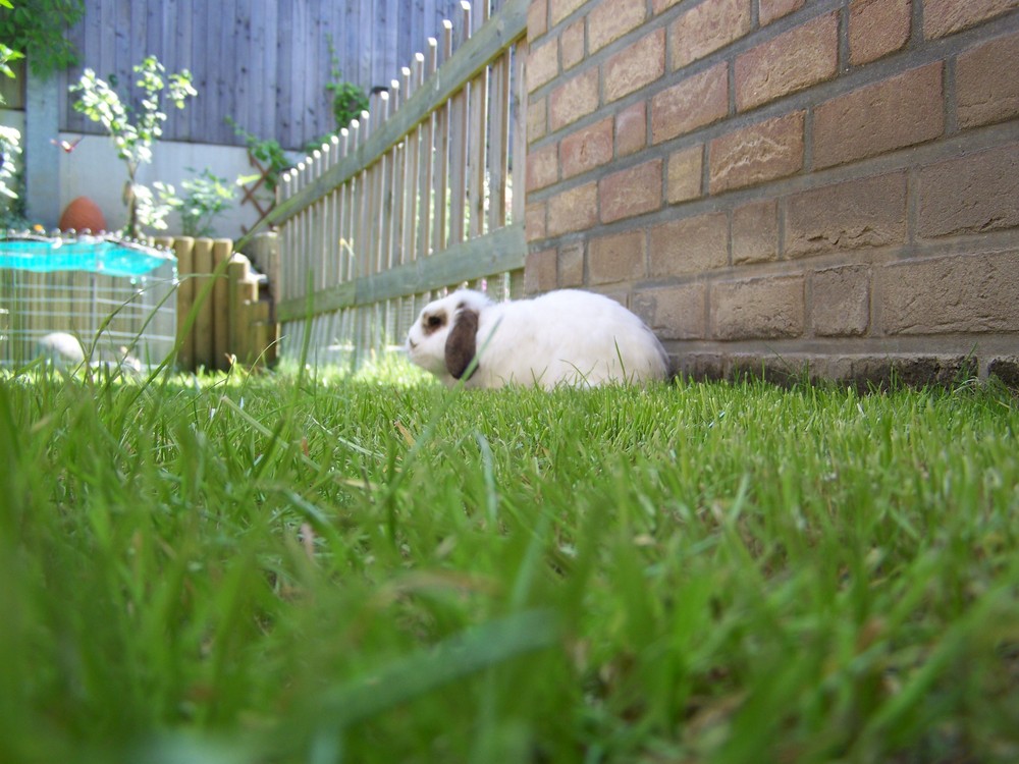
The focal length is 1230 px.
depth at the single brick @ [880, 117] (m)	1.139
